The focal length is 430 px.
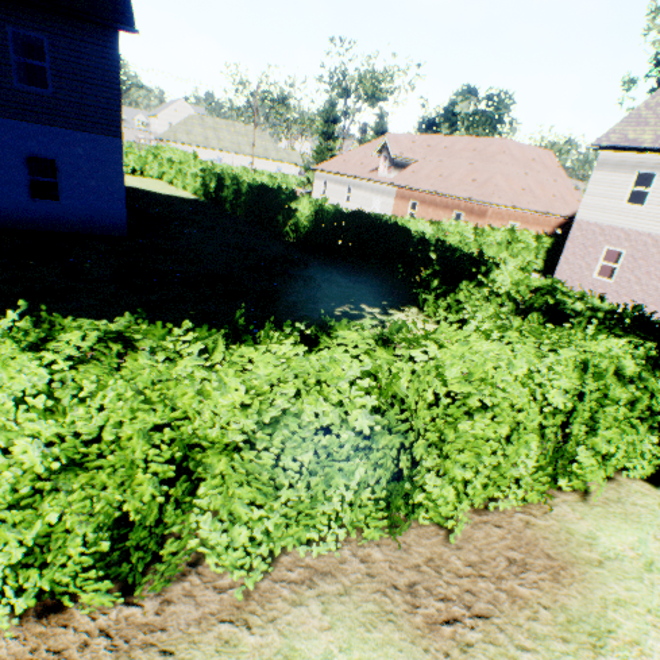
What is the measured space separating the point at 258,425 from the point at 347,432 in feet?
2.67

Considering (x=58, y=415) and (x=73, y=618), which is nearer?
(x=58, y=415)

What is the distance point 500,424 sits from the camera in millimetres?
4741

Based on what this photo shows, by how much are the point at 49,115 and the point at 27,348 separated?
15635 mm

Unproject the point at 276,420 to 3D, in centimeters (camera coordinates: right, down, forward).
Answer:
(-45, 78, 362)

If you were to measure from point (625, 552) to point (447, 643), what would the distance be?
3.04 metres

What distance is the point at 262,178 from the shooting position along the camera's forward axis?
1912 inches

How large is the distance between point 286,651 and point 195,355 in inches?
106

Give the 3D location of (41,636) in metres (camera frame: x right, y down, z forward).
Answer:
(-2.34, 2.49, 3.37)

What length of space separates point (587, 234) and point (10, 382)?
25.3 meters

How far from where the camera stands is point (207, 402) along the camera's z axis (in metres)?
3.33

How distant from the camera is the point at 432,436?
4362 mm

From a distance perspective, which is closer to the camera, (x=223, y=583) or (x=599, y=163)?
(x=223, y=583)

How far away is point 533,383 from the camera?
457cm

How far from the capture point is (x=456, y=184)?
1223 inches

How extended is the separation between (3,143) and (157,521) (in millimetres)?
16047

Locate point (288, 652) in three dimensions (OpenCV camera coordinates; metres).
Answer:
(-0.36, 2.77, 3.50)

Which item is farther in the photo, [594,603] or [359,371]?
[594,603]

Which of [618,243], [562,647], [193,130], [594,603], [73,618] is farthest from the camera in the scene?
[193,130]

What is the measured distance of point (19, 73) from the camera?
73.5 feet

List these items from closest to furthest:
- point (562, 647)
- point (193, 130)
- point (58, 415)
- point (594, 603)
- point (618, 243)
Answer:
point (58, 415)
point (562, 647)
point (594, 603)
point (618, 243)
point (193, 130)

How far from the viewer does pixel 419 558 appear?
465cm

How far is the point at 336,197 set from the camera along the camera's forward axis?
145 feet
